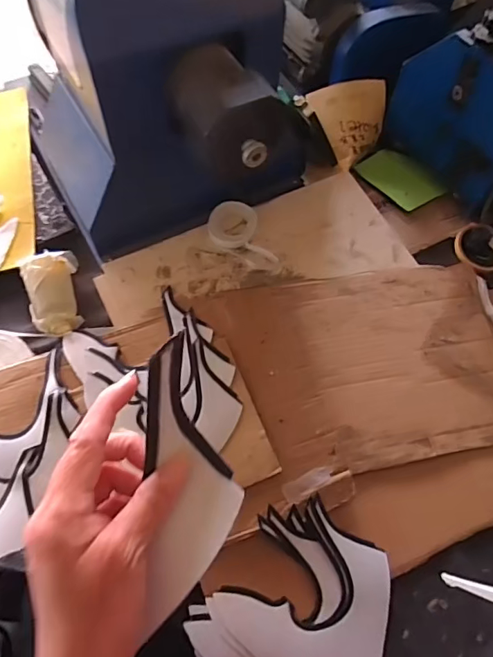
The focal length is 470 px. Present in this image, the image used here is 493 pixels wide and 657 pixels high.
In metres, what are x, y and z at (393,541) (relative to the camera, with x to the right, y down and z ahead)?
(0.183, 0.264, 0.578)

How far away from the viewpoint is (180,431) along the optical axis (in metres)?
0.260

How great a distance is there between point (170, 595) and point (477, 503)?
50.3 cm

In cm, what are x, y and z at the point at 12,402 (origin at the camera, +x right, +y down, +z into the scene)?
(-31.3, 9.9, 62.3)

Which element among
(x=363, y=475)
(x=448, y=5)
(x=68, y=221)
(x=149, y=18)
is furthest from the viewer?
(x=448, y=5)

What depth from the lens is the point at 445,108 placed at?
0.742 metres

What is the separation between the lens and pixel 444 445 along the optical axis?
2.030ft

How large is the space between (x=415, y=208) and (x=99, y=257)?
0.548m

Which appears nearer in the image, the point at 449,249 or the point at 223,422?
the point at 223,422

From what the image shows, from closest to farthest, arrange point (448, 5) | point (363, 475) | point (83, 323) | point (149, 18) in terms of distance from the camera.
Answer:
point (149, 18), point (363, 475), point (83, 323), point (448, 5)

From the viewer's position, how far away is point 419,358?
66.8cm

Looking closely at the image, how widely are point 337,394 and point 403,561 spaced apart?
21.7 cm

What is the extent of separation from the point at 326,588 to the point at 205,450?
38.1cm

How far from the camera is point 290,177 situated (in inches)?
32.25

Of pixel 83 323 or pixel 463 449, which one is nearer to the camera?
pixel 463 449

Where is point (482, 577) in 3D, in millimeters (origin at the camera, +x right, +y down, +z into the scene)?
(292, 307, 574)

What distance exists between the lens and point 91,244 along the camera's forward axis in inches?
28.77

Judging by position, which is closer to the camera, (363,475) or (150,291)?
(363,475)

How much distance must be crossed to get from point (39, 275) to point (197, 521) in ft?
1.752

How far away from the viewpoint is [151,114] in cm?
58.5

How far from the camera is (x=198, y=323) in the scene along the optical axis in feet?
2.147

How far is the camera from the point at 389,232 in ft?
2.549

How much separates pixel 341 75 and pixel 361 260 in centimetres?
37.2
